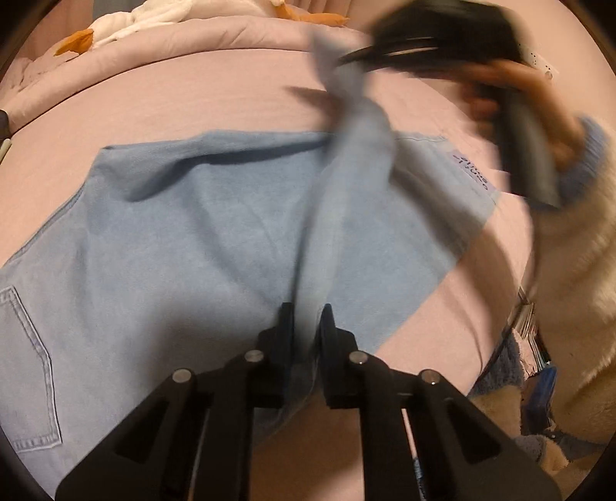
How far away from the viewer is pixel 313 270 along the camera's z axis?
12.8 cm

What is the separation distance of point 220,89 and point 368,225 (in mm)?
240

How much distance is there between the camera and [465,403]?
5.0 centimetres

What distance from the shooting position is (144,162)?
11.6 cm

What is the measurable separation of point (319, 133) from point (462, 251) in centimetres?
16.1

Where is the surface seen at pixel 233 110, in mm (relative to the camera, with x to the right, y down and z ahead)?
(-78, -145, 200)

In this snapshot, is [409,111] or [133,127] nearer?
[133,127]

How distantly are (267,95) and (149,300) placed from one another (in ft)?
0.819

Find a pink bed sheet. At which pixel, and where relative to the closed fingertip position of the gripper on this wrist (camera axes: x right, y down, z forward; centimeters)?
[192,96], offset (-13.5, -21.4, 7.2)

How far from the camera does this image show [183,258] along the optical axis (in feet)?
0.377

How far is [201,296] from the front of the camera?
0.109 m

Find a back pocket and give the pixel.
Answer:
(26, 370)

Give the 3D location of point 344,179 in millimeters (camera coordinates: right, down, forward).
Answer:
(25, -53, 165)

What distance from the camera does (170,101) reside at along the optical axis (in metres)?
0.191

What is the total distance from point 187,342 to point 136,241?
6.6 centimetres

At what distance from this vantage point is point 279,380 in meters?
0.069

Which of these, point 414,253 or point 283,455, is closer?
point 283,455

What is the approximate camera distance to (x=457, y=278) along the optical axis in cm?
16.1

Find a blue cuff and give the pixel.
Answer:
(582, 160)

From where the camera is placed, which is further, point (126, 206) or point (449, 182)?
point (449, 182)
